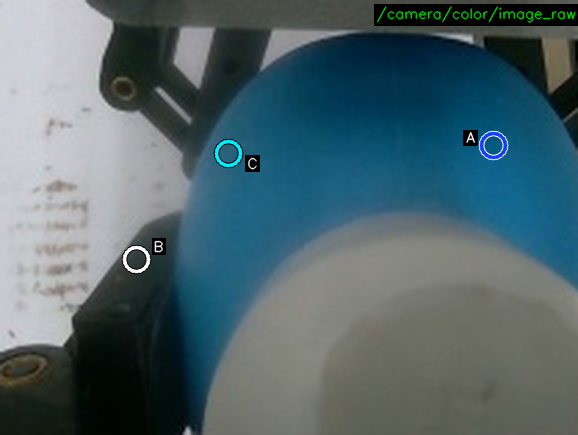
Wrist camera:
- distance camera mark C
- About 82 mm
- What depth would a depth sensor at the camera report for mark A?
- About 77 mm
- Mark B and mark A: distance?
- About 54 mm
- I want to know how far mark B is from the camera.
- About 91 mm
